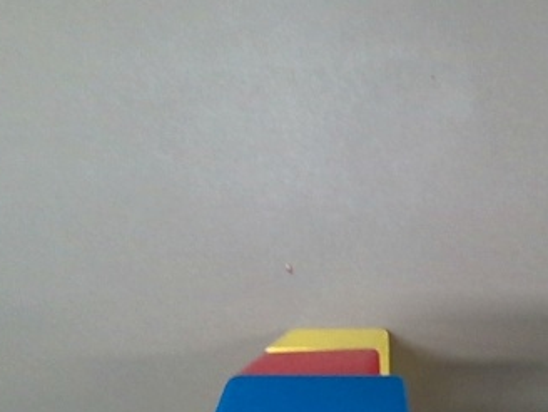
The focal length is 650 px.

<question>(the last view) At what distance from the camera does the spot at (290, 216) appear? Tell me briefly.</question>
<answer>I'd estimate 32.2 centimeters.</answer>
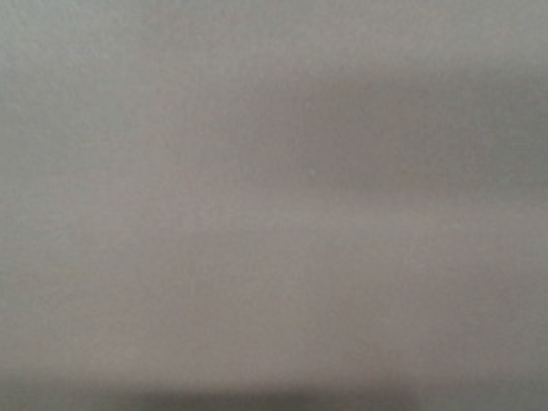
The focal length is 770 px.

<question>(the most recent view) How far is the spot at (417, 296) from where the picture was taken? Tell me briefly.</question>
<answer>Close to 20.3 centimeters.</answer>
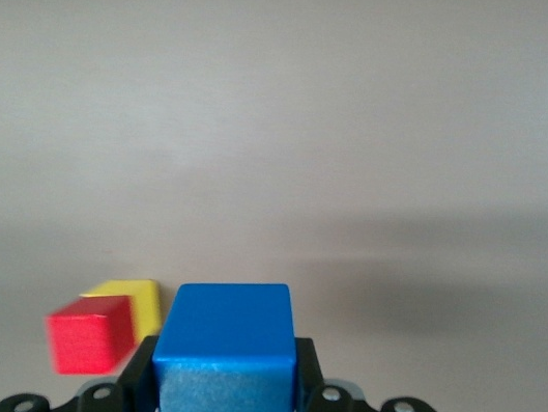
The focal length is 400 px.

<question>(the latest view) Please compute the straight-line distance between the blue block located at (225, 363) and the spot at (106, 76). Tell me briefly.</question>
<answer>~32.9 centimeters</answer>
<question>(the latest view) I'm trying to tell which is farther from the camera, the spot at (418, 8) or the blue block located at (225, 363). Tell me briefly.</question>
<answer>The spot at (418, 8), it's more distant.</answer>
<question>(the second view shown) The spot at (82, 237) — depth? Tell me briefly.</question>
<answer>Roughly 20.2 centimeters from the viewpoint.</answer>
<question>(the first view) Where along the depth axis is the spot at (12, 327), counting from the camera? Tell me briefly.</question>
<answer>That's 36.2 centimeters.</answer>
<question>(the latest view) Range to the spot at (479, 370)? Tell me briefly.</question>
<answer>I'd say 36.9 centimeters.</answer>
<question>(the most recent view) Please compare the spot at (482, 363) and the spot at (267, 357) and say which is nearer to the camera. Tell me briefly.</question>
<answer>The spot at (267, 357) sits closer.</answer>
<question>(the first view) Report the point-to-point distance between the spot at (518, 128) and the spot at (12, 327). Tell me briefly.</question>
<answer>The distance is about 28.2 centimeters.</answer>
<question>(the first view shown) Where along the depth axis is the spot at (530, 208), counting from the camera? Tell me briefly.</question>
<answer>The spot at (530, 208) sits about 29.3 centimeters away.</answer>
